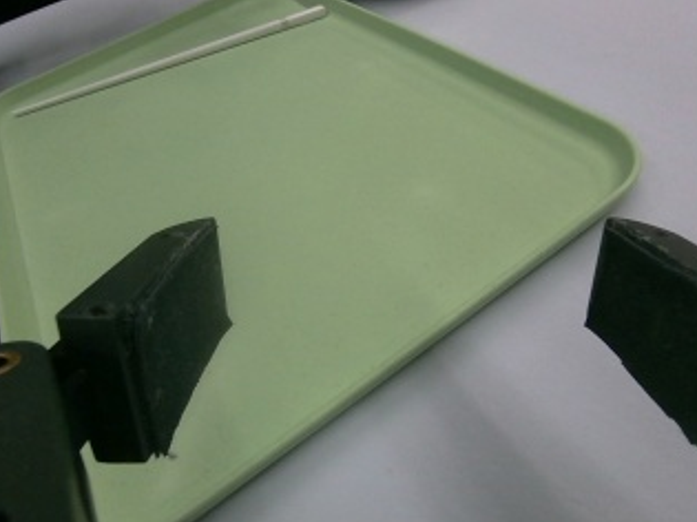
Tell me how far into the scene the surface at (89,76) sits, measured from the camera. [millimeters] 388
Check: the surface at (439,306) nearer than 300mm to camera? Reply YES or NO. YES
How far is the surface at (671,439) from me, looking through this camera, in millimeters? 135
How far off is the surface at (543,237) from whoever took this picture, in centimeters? 19.2
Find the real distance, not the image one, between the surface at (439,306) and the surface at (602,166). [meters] 0.102
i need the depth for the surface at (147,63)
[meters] 0.385
